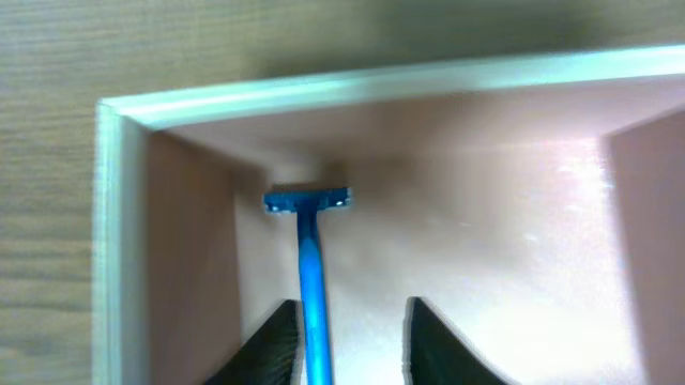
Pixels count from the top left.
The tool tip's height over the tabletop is 7.6 cm.
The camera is 17.5 cm above the tabletop.
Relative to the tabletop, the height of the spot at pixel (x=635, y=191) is 1.9 cm.
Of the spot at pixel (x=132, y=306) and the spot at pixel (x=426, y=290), the spot at pixel (x=426, y=290) is lower.
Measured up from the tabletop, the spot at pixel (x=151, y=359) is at 7.9 cm.
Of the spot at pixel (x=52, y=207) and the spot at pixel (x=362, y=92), the spot at pixel (x=362, y=92) is higher.
